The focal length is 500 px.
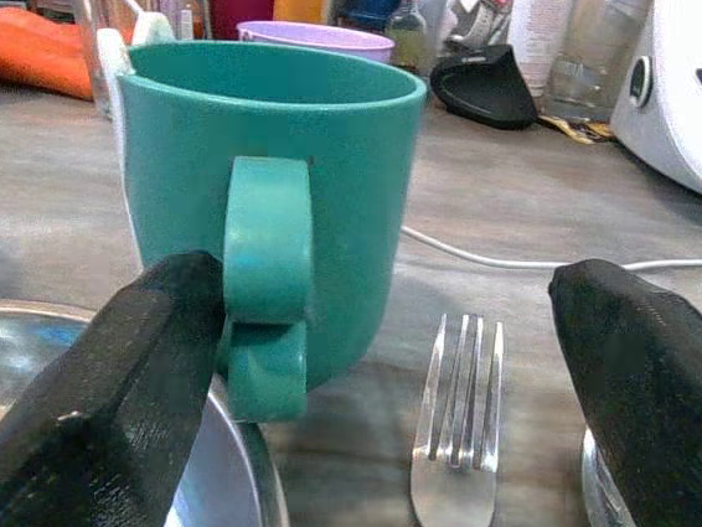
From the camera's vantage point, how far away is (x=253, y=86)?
166 millimetres

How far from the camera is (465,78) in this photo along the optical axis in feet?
1.602

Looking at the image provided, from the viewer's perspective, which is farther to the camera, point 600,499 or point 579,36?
point 579,36

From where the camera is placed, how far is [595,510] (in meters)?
0.120

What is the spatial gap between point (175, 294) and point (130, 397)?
2.1cm

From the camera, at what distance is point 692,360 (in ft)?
0.206

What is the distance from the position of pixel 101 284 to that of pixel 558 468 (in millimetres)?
177

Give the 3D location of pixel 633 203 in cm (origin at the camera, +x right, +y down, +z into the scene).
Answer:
(19.3, -4.1, 33.9)

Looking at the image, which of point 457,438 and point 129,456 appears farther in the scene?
point 457,438

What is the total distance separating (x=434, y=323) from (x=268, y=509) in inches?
4.28

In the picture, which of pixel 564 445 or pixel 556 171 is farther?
pixel 556 171

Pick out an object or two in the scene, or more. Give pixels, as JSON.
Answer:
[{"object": "spoon", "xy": [595, 471]}]

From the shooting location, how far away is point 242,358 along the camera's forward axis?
0.091 m

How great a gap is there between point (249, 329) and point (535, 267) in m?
0.184

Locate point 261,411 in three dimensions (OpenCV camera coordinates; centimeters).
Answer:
(-1.6, 2.7, 9.3)

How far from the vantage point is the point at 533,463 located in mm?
139

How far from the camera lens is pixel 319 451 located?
0.140 m

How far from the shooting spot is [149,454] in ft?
0.219
